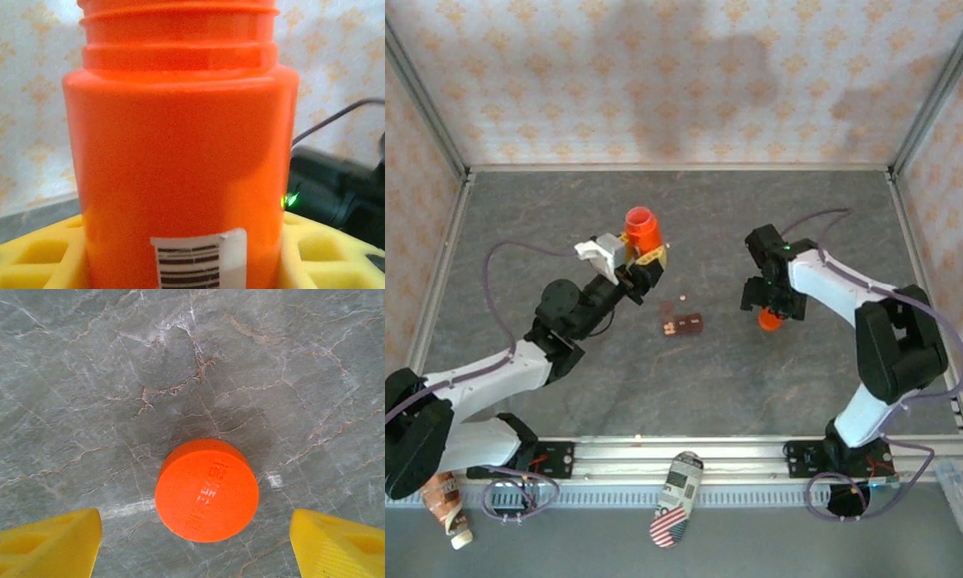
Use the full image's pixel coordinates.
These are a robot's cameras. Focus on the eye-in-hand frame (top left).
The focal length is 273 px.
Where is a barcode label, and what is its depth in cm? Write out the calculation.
Position in the image: (198, 258)
Opposite edges: (156, 258), (246, 258)
Apparent size = 246 − 156 = 90 px
Physical size ≈ 1.9 cm
Depth = focal length × physical size ÷ apparent size = 273 × 1.9 ÷ 90 = 5.8 cm
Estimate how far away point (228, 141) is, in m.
0.049
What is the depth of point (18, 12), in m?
0.442
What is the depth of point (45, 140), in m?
0.533
